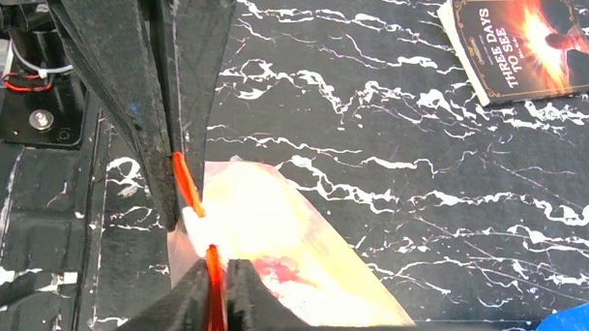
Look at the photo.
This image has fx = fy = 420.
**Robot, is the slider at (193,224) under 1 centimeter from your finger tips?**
Nope.

